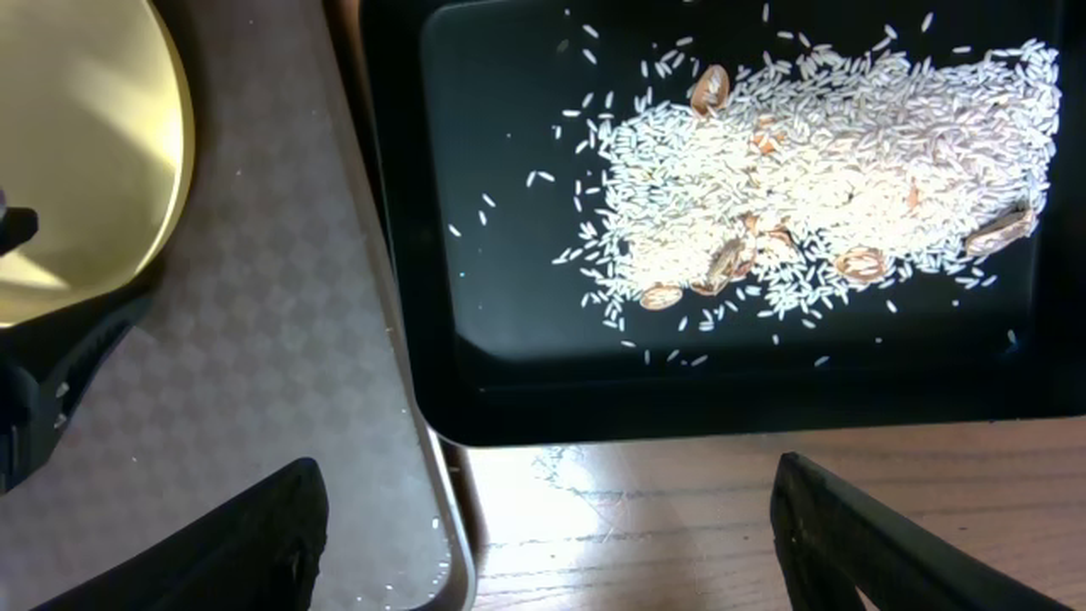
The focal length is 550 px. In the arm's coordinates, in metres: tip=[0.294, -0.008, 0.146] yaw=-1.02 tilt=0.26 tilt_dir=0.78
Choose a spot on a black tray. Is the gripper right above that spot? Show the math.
Black tray: at (530, 379)
Going straight down, the gripper lands at: (560, 319)
Gap right in the picture ≈ -0.013 m
Gap up in the picture ≈ -0.029 m
Picture right, in the arm's axes = (cos(yaw), sin(yaw)) = (cos(-1.02), sin(-1.02)) = (0.523, -0.852)
Picture up, in the arm's axes = (-sin(yaw), cos(yaw)) = (0.852, 0.523)
Move = gap right · picture right + gap up · picture up = -0.013 · (0.523, -0.852) + (-0.029) · (0.852, 0.523) = (-0.032, -0.004) m
Goal = tip + move = (0.294, -0.008) + (-0.032, -0.004) = (0.262, -0.012) m
Length of the move = √((-0.032)² + (-0.004)²) = 0.032 m
Lined up (within 0.02 m)? 0.032 ≥ 0.02, so no
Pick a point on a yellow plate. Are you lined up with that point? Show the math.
Yellow plate: at (95, 104)
Going straight down, the gripper lands at: (560, 319)
Gap right in the picture ≈ -0.205 m
Gap up in the picture ≈ 0.094 m
Picture right, in the arm's axes = (cos(yaw), sin(yaw)) = (cos(-1.02), sin(-1.02)) = (0.523, -0.852)
Picture up, in the arm's axes = (-sin(yaw), cos(yaw)) = (0.852, 0.523)
Move = gap right · picture right + gap up · picture up = -0.205 · (0.523, -0.852) + 0.094 · (0.852, 0.523) = (-0.027, 0.224) m
Goal = tip + move = (0.294, -0.008) + (-0.027, 0.224) = (0.267, 0.216) m
Length of the move = √((-0.027)² + 0.224²) = 0.226 m
Lined up (within 0.02 m)? 0.226 ≥ 0.02, so no
